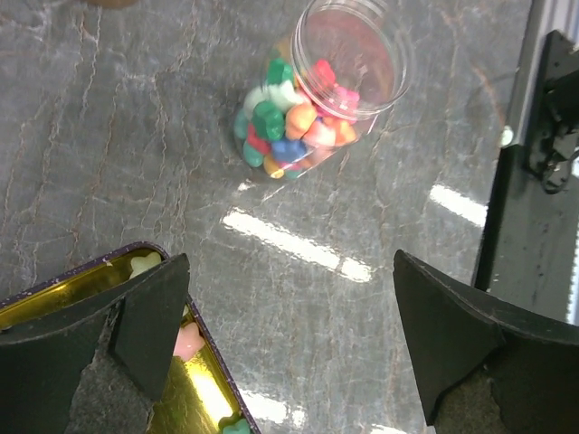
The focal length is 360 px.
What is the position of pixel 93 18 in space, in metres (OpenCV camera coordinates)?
(-0.141, -0.140, 0.245)

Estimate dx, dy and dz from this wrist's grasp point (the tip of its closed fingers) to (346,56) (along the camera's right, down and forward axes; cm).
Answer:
(3.0, -10.5, 4.0)

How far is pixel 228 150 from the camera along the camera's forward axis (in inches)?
10.57

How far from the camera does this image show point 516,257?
0.36 m

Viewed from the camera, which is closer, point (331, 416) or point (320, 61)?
point (320, 61)

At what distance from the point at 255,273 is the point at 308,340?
66 mm

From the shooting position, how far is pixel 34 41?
0.755 ft

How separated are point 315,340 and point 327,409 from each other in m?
0.05

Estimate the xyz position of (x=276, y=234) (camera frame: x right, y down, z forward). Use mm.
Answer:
(-14, 13, 273)

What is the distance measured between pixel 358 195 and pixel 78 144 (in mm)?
213

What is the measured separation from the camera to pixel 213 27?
278mm

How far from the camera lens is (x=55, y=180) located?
22.4 centimetres

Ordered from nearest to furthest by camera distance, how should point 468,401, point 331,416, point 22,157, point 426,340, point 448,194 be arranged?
point 468,401, point 426,340, point 22,157, point 331,416, point 448,194

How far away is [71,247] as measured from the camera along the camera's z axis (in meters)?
0.22

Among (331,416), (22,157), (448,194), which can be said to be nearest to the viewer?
(22,157)

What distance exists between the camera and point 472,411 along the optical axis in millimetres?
84

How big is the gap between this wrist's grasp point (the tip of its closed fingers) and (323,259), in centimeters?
13.9

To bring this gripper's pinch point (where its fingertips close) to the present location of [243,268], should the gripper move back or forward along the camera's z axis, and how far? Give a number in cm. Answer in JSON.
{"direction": "forward", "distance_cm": 11.2}

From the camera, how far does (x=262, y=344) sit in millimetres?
258

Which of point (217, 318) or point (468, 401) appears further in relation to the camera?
point (217, 318)

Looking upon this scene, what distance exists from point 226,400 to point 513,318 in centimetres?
18.2

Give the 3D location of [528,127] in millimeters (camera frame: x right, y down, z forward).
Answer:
(264, -102, 395)

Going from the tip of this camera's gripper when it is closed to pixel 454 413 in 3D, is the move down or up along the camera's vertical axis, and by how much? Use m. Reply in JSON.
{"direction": "down", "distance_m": 0.034}

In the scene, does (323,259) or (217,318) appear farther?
(323,259)

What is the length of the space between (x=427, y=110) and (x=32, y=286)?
35.3 centimetres

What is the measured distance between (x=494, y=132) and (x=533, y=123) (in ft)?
0.18

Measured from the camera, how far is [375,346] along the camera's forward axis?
0.29 metres
